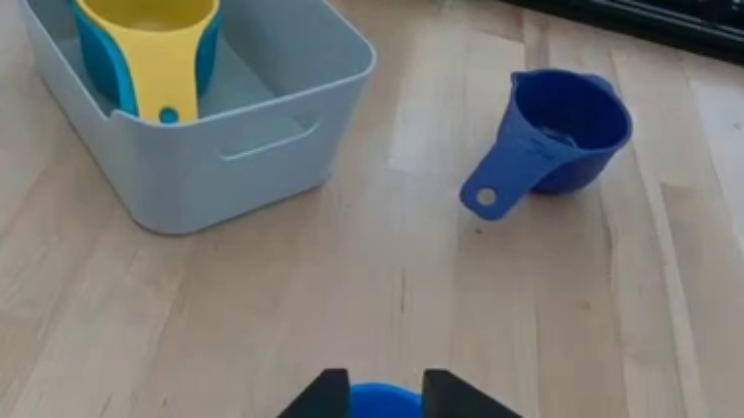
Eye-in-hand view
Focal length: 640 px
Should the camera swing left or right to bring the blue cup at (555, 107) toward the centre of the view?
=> Right.
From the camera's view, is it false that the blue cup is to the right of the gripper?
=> No.
